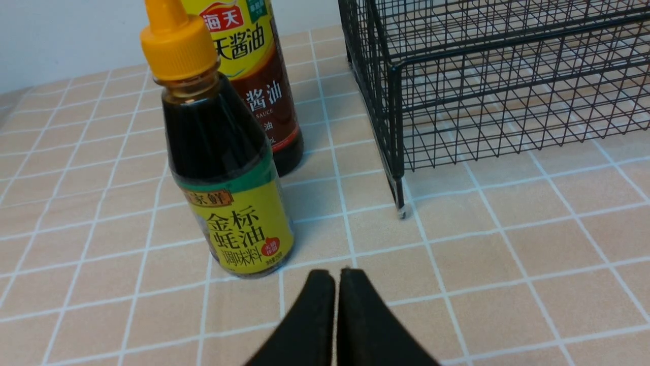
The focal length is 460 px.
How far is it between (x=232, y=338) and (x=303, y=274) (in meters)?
0.06

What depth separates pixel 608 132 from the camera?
0.36 m

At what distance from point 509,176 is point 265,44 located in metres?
0.20

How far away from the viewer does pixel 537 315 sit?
0.25 m

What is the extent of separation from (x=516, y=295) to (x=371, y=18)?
178mm

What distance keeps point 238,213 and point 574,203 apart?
22.3 cm

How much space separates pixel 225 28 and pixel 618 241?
10.75 inches

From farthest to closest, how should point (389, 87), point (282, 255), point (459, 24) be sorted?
point (459, 24) > point (282, 255) > point (389, 87)

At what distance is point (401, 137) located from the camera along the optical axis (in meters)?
0.27

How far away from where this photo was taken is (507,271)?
277mm

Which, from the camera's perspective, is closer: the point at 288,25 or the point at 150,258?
the point at 150,258

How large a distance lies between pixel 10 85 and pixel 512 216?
1.882ft

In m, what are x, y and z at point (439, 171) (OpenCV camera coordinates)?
(0.087, -0.014, 0.352)

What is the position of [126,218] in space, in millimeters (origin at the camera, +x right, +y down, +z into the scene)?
(-155, 23, 356)

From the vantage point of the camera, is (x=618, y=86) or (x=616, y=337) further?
(x=618, y=86)

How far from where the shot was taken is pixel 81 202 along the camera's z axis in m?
0.38

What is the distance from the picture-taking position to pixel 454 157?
0.36 m

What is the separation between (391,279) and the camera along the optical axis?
284 millimetres

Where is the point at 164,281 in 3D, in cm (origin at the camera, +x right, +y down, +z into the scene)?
(-10.7, 6.1, 30.5)

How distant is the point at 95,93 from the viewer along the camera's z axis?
51.9 centimetres

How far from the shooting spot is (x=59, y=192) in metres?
0.39

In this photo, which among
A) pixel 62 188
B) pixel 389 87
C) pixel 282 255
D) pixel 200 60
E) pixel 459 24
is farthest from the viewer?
pixel 459 24

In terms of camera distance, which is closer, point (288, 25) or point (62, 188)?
point (62, 188)
